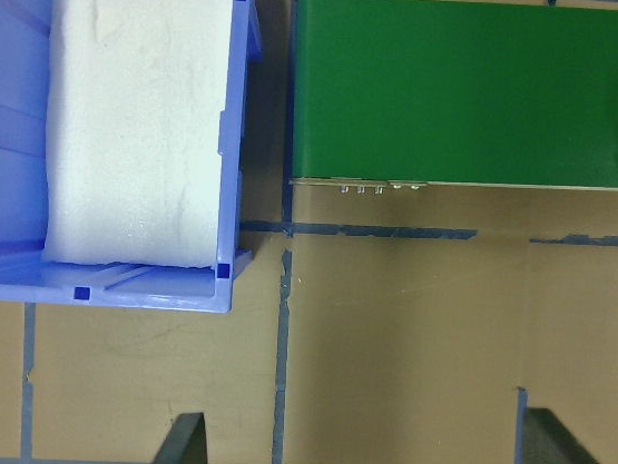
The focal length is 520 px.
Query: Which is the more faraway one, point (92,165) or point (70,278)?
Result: point (92,165)
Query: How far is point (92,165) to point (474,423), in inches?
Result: ~17.0 in
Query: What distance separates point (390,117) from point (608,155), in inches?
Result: ~7.3 in
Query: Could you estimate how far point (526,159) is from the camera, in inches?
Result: ~16.6 in
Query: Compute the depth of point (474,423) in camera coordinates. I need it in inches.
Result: ~19.8 in
